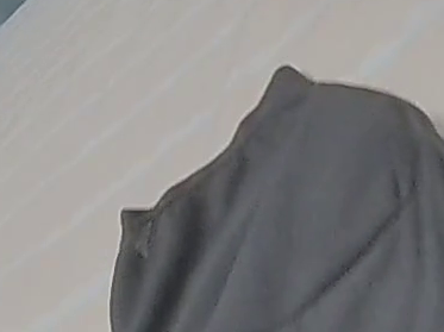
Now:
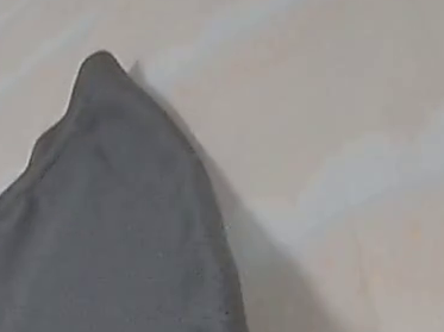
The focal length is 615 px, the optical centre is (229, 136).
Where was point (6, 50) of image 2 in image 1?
[136, 143]
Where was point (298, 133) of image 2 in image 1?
hidden
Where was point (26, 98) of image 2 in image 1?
[175, 167]
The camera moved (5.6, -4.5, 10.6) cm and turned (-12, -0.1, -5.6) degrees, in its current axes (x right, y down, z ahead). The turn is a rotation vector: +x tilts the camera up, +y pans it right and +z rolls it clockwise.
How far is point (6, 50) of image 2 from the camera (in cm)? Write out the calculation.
Match in image 1: (136, 143)
Lens distortion: too large to triangulate
Depth by eye ~ 30.8 cm
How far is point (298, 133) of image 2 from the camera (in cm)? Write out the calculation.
Match in image 1: hidden, so can't triangulate
Depth by eye ~ 14.0 cm
